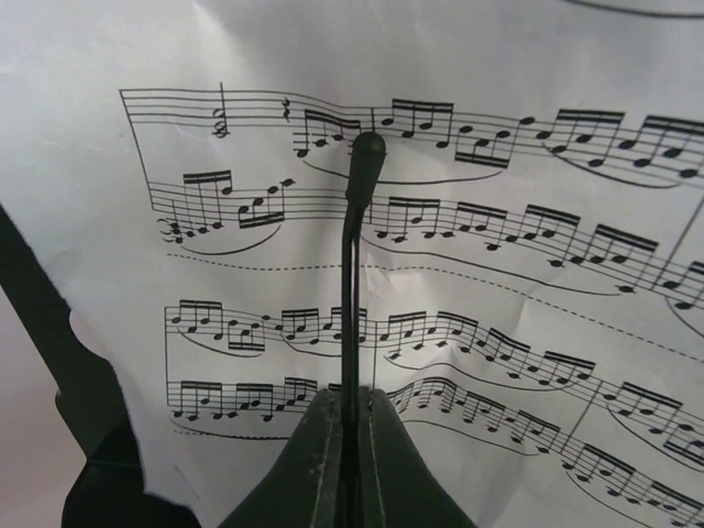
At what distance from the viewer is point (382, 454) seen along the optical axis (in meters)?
0.068

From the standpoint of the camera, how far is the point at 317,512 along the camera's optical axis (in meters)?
0.056

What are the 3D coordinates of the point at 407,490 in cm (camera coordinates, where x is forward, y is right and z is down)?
(5.9, 0.8, 3.2)

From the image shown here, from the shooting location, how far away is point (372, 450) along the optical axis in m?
0.071

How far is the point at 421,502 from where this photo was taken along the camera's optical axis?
0.057m

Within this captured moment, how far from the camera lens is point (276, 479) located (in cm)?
6.2

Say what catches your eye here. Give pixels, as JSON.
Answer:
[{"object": "thin black wire page-holder", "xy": [354, 264]}]

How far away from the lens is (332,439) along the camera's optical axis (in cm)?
7.3

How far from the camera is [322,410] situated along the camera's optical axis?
8.2cm

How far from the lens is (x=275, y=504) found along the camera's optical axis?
5.7 cm
